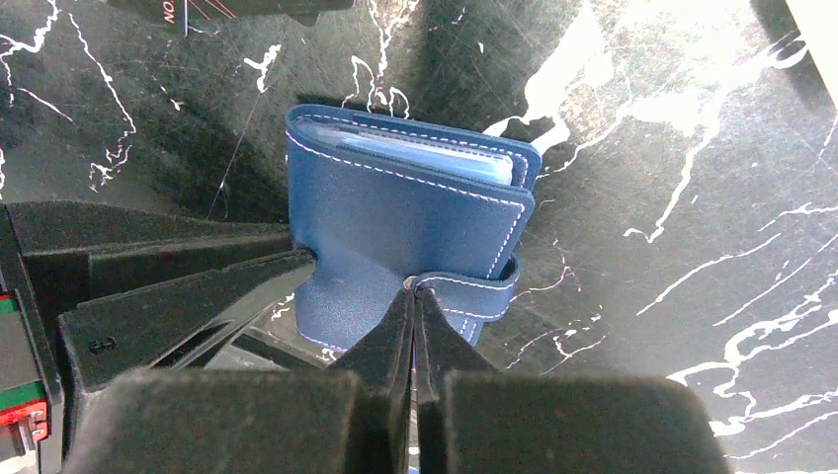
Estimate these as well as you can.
**Measured only along the gripper's pointing direction, how far away from the fingertips is the wallet? Answer in centimetres.**
1.1 centimetres.

